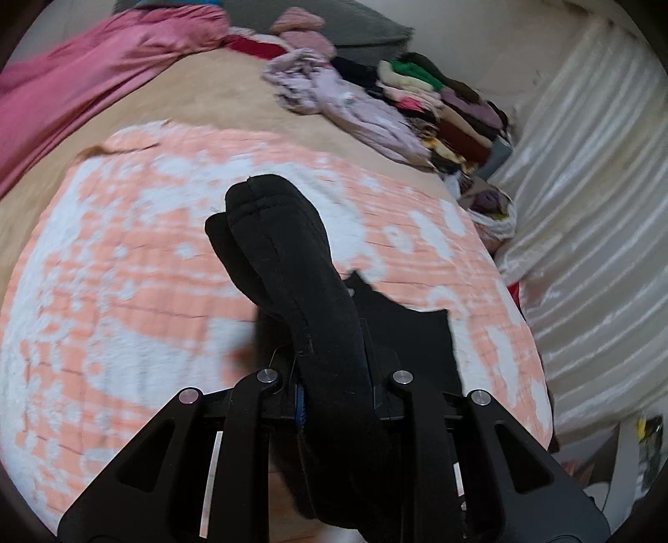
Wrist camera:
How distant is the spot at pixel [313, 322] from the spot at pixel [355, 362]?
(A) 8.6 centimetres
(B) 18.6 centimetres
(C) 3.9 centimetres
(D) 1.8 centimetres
(D) 1.8 centimetres
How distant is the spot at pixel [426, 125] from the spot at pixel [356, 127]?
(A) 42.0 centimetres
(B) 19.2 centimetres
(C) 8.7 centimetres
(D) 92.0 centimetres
(D) 92.0 centimetres
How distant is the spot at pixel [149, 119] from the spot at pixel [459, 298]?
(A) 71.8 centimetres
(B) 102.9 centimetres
(A) 71.8 centimetres
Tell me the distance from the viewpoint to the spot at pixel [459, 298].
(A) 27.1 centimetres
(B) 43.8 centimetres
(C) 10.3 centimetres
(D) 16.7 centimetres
(B) 43.8 centimetres
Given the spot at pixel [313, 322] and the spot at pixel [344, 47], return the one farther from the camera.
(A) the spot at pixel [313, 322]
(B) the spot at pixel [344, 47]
(B) the spot at pixel [344, 47]
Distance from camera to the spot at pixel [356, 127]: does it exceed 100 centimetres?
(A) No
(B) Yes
(A) No
